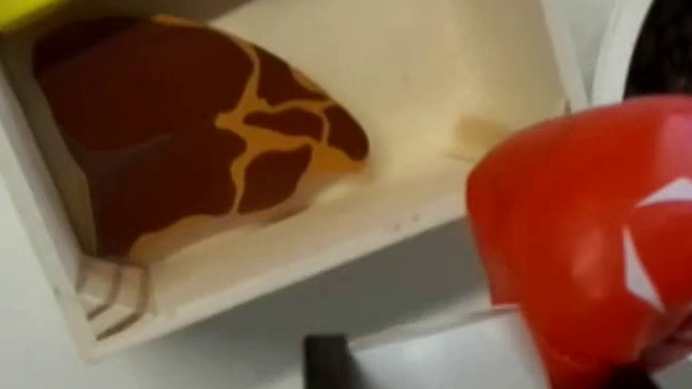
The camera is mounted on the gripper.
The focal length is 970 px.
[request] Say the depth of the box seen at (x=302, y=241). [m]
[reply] 0.238 m or so.
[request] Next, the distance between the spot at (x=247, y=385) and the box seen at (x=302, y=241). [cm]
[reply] Around 7.0 cm, point to point.
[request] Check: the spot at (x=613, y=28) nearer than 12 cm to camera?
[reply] no
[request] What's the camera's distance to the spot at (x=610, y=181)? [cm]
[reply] Approximately 14.9 cm.
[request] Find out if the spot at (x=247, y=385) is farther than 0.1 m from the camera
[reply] yes
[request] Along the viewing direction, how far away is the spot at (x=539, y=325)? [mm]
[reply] 155 mm.
